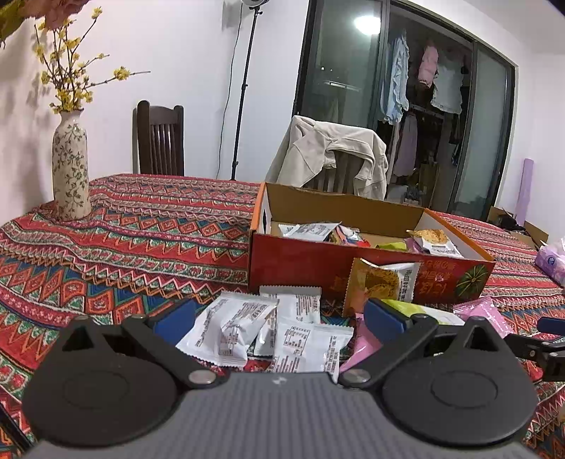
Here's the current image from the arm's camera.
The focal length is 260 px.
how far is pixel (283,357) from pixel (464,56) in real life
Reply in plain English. Measured in 3D, the distance from pixel (464,56) to pixel (283,357) is 3494 mm.
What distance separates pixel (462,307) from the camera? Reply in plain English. From the viewpoint of this photo, pixel (462,307) is 257 mm away.
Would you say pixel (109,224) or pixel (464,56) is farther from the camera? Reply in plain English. Between pixel (109,224) and pixel (464,56), the one lying at greater depth is pixel (464,56).
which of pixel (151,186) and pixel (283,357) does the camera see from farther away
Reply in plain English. Of the two, pixel (151,186) and pixel (283,357), the farther is pixel (151,186).
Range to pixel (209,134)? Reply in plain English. From where the picture was taken, pixel (209,134) is about 1510 mm away.
